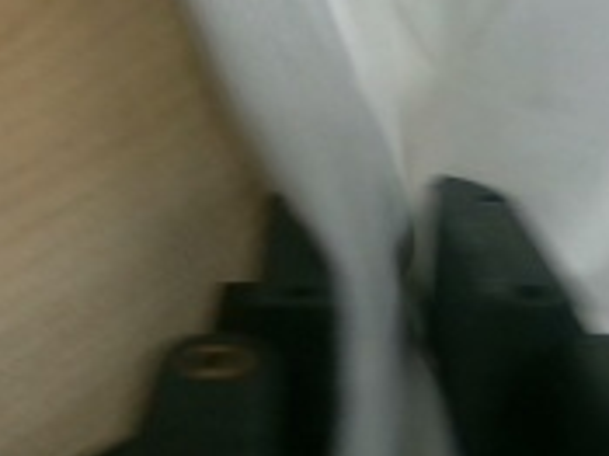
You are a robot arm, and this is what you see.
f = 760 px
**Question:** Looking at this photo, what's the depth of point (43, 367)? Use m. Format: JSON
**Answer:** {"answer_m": 0.121}

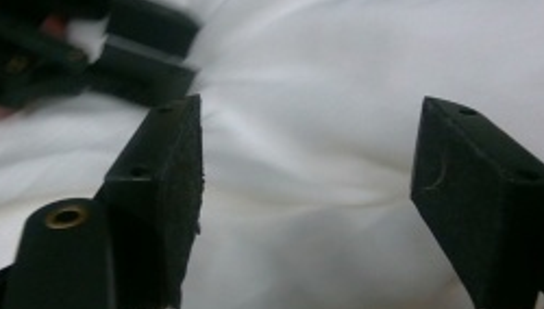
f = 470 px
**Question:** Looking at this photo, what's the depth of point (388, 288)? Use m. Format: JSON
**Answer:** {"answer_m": 0.173}

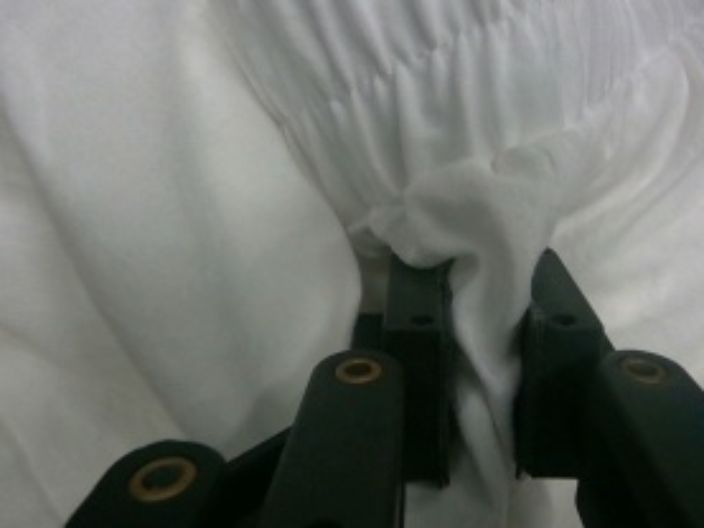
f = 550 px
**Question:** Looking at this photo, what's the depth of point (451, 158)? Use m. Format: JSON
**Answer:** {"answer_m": 0.094}

